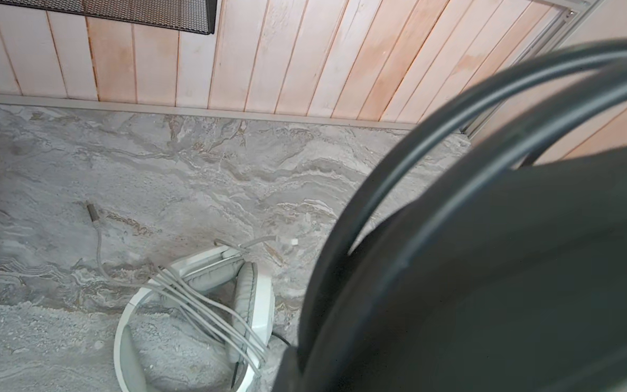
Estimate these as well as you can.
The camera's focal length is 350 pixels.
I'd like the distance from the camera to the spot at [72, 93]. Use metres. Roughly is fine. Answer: The camera is 0.64 metres from the spot at [72, 93].
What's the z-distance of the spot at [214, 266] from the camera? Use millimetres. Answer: About 465 millimetres.
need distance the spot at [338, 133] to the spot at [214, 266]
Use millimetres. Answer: ~437 millimetres
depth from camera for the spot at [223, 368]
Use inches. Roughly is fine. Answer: 20 inches, roughly.
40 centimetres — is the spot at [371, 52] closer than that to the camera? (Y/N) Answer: N
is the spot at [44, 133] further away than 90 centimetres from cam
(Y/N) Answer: N
